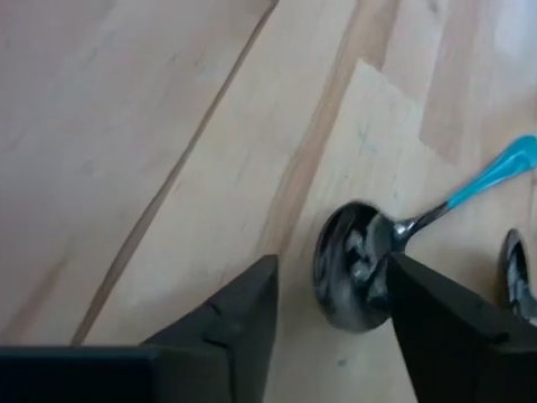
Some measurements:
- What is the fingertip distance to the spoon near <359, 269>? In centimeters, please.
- 0.8 centimeters
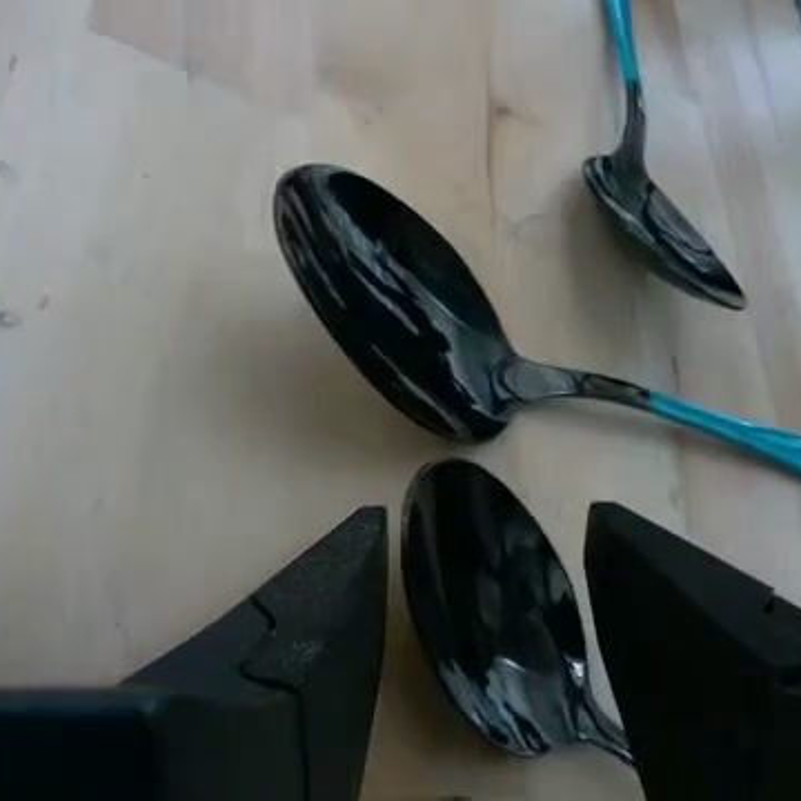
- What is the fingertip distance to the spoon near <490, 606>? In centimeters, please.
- 1.1 centimeters
